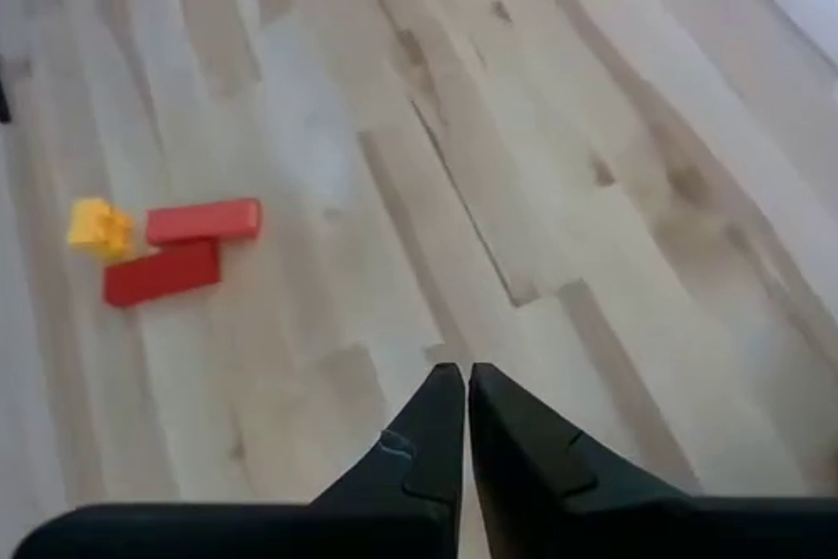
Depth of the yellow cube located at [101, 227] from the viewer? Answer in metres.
~0.350 m

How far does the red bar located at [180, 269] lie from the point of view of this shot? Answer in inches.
~13.7 in

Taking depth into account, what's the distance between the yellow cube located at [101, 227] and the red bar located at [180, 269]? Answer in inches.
~2.3 in

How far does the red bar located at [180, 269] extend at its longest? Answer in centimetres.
~7.8 cm

